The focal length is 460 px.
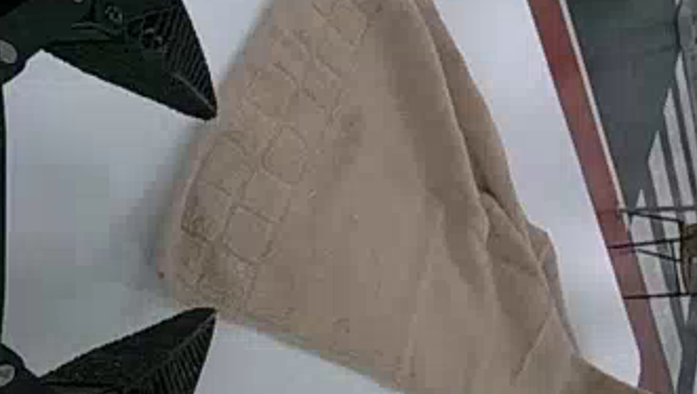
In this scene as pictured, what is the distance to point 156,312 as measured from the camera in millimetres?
244

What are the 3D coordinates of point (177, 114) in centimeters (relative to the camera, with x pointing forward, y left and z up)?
(25.6, 9.1, 4.4)

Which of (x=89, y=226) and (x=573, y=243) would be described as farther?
(x=573, y=243)

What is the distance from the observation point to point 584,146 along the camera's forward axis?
9.417ft

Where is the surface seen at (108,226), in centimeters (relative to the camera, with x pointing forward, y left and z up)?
(23.0, 11.5, -1.5)

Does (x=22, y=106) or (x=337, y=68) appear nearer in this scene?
(x=22, y=106)

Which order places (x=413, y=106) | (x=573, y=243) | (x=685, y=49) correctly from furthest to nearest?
(x=685, y=49) > (x=573, y=243) > (x=413, y=106)

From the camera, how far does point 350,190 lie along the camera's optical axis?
13.15 inches

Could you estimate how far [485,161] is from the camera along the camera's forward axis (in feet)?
1.446

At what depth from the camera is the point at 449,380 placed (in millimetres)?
399

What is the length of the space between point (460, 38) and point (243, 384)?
1.205 ft

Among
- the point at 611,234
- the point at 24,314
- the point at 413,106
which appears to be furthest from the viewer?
the point at 611,234

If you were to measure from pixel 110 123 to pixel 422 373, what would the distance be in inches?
11.53

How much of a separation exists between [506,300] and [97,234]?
15.25 inches

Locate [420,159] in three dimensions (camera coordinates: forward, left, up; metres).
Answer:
(0.390, -0.062, 0.032)

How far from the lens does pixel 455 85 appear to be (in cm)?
42.9

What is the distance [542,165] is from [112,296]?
0.499 m

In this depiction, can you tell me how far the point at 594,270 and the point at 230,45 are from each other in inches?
24.73

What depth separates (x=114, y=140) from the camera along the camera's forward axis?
0.234 m

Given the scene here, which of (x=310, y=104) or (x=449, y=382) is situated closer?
(x=310, y=104)

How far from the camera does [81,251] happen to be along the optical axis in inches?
8.72

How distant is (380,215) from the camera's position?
0.354 metres

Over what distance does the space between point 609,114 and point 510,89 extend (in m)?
3.318
